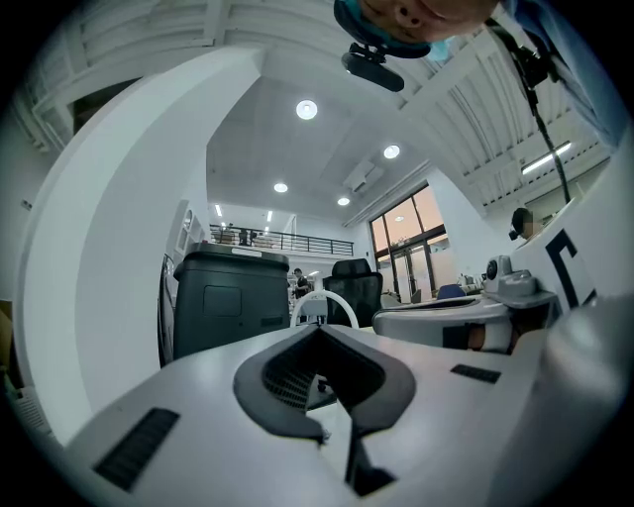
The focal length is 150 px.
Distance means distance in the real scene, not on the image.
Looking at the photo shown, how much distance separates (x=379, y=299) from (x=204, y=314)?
1.134 metres

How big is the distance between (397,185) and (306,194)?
3463 mm

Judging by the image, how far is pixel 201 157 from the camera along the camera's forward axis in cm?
185.7

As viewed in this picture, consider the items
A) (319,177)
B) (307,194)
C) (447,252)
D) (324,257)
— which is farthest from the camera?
(324,257)

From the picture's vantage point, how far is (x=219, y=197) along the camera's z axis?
5298mm

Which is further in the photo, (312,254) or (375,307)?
(312,254)

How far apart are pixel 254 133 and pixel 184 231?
12.143ft

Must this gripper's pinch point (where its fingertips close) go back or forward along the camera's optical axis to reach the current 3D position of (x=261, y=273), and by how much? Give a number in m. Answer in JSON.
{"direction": "forward", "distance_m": 0.560}

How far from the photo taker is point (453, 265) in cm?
346.7

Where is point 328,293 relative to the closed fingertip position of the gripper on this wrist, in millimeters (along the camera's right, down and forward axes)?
(22, 51, 255)

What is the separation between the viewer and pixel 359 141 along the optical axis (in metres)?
3.727

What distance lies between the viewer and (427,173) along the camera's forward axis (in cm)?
399.2

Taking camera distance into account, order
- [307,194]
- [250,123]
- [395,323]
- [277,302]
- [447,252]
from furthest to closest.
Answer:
[307,194] → [447,252] → [250,123] → [277,302] → [395,323]

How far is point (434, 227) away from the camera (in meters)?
4.053

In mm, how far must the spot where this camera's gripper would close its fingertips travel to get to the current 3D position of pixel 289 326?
678

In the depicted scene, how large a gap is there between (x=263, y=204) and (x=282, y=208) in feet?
2.878

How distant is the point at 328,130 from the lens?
3.465 meters

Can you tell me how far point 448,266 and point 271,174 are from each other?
646.6cm

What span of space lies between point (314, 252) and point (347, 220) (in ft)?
7.516

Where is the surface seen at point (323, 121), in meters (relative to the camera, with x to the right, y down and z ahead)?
(0.185, -3.500, 3.230)

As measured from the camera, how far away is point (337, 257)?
21.984 feet

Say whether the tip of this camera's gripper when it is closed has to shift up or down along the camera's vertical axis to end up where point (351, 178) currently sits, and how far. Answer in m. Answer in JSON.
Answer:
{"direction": "up", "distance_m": 2.741}

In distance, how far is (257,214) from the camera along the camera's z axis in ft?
19.734

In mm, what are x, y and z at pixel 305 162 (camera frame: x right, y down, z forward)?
(-357, -2932, 4463)

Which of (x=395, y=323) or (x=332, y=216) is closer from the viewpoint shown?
(x=395, y=323)

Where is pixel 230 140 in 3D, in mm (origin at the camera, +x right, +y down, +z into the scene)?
(-2552, -3329, 3444)

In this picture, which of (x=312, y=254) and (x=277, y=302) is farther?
(x=312, y=254)
